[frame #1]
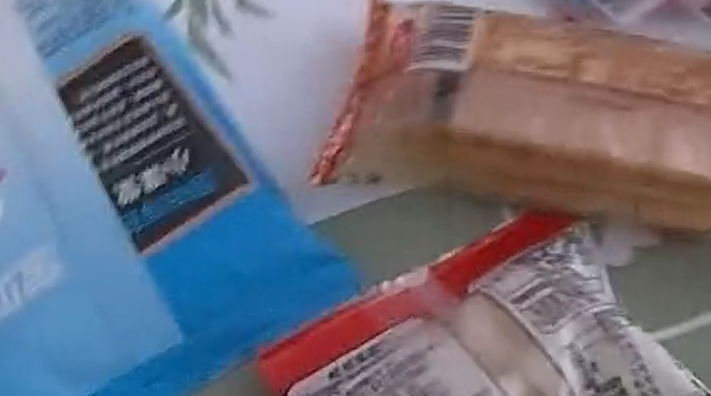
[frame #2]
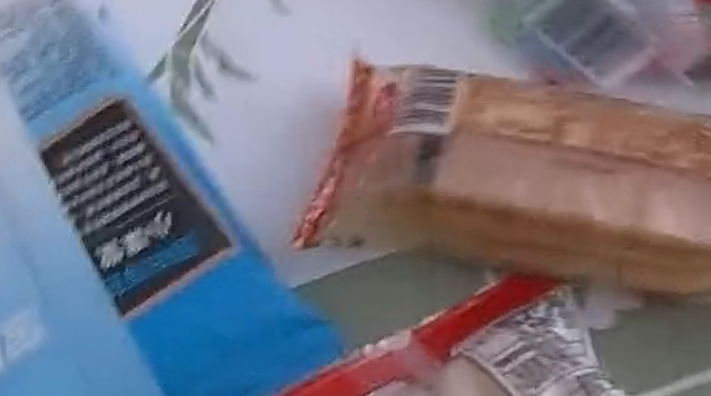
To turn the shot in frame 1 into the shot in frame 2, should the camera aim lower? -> No.
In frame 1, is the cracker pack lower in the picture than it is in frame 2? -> No.
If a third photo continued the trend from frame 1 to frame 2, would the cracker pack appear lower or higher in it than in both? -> Lower.
